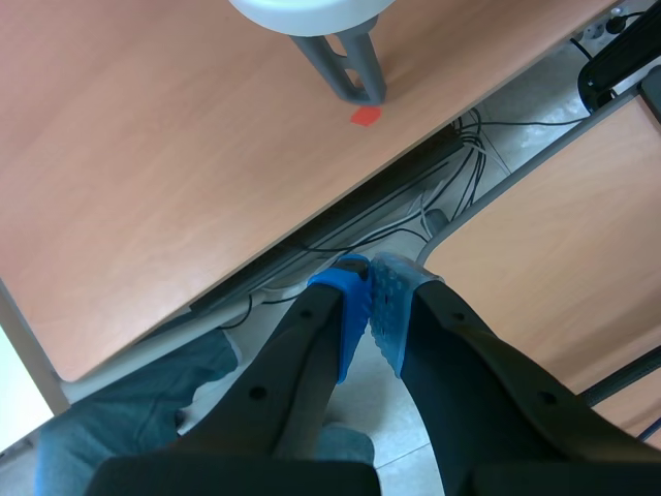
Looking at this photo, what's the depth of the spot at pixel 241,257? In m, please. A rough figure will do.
Around 0.43 m.
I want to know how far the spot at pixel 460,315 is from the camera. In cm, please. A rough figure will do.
Around 9 cm.
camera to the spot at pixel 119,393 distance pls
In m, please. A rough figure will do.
Around 0.86 m.
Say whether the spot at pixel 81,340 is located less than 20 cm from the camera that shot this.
Nope.
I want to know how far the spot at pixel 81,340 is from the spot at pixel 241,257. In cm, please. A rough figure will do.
Around 24 cm.
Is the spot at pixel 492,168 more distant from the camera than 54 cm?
Yep.
